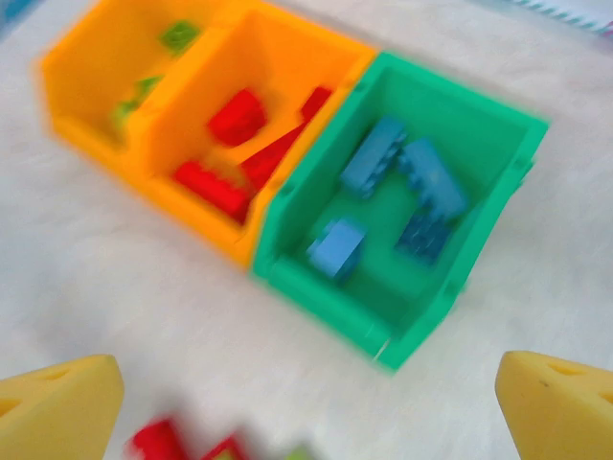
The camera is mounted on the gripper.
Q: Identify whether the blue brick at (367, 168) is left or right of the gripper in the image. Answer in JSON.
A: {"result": "right"}
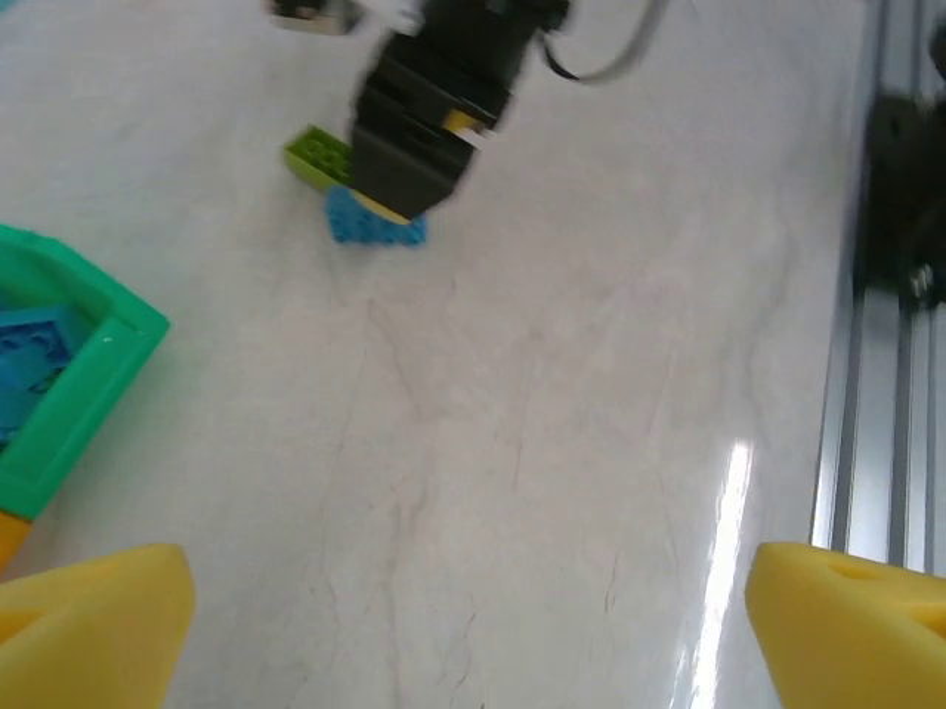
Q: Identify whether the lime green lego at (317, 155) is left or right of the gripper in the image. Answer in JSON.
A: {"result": "left"}
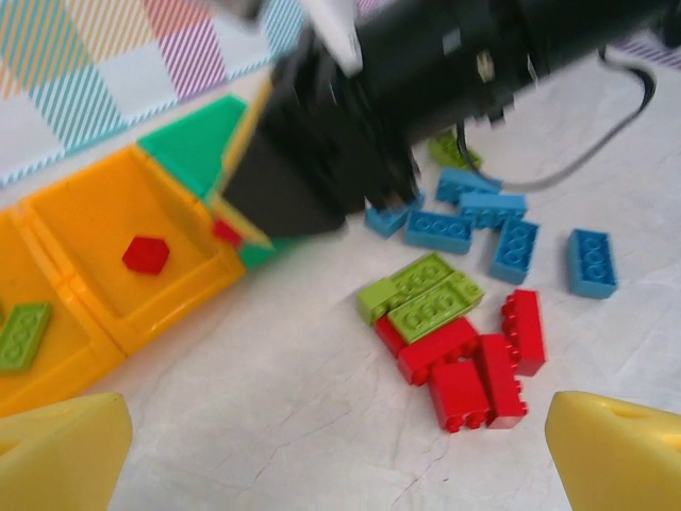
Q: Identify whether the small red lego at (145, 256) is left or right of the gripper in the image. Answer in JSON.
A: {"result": "left"}
